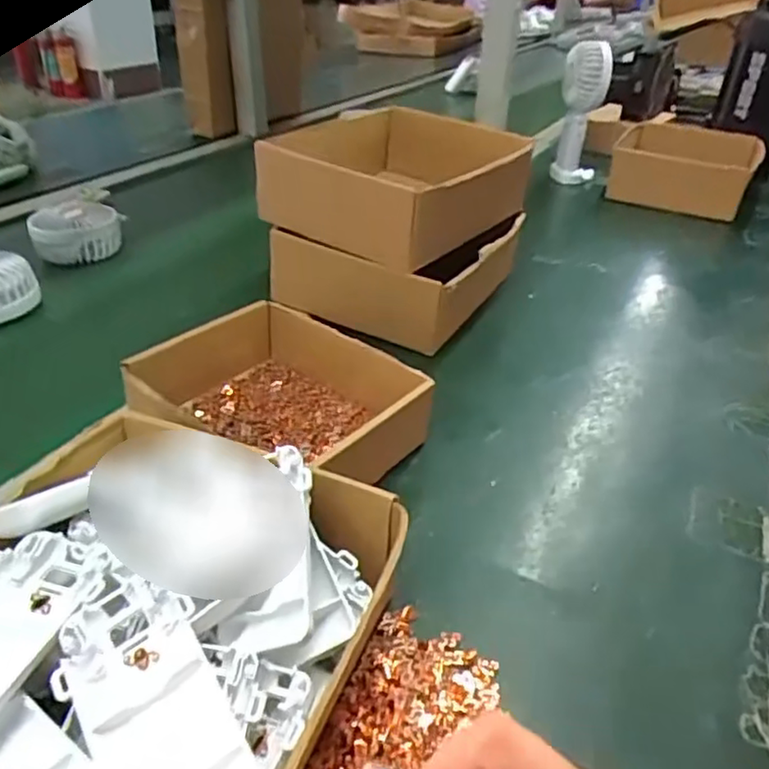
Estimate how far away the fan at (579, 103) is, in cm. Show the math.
Opposite edges: (593, 40), (569, 184)
Real size ≈ 21.4 cm
Size in the image = √((593 − 569)² + (184 − 40)²) = 146 px
Focal length ≈ 660 px
Distance = focal length × real size / size in the image = 660 × 21.4 / 146 = 96.7 cm
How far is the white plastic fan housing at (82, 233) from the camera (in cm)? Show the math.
Opposite edges: (26, 219), (126, 219)
Real size ≈ 10.8 cm
Size in the image = 126 − 26 = 100 px
Distance = focal length × real size / size in the image = 660 × 10.8 / 100 = 71.3 cm
